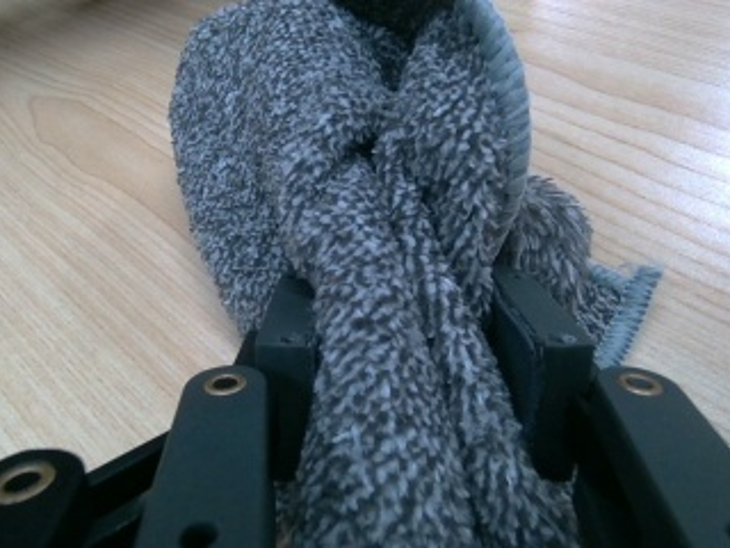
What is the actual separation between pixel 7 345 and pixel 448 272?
0.12 m

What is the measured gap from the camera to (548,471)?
0.250 feet

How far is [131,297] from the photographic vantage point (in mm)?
136

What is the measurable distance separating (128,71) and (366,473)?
202 millimetres

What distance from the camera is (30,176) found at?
171mm

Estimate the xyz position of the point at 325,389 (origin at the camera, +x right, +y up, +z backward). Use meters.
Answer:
(-0.006, -0.017, -0.071)

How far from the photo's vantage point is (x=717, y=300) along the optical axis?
0.12 meters

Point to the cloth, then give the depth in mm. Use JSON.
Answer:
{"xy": [382, 206], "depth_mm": 87}

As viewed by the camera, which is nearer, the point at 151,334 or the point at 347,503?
the point at 347,503

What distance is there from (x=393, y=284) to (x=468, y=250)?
1.7 cm

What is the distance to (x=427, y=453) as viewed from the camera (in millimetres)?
66

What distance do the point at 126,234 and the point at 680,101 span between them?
0.579ft

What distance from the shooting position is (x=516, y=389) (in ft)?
0.26

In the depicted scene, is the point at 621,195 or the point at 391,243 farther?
the point at 621,195

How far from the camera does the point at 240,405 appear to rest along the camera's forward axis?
0.06 metres

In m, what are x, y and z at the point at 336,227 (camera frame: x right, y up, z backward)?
(-0.005, 0.008, -0.082)

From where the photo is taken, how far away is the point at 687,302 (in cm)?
11.7

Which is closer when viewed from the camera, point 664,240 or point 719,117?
point 664,240
